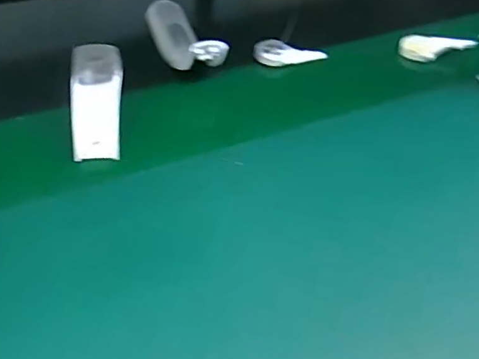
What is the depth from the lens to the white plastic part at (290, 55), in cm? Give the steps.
Edges: (254, 45), (325, 59)
True span across the line of sight ≈ 9.9 cm
Span in pixels = √((325 − 254)² + (59 − 45)²) = 72 px
Focal length ≈ 500 px
Depth = focal length × true span / span in pixels = 500 × 9.9 / 72 = 68.8 cm
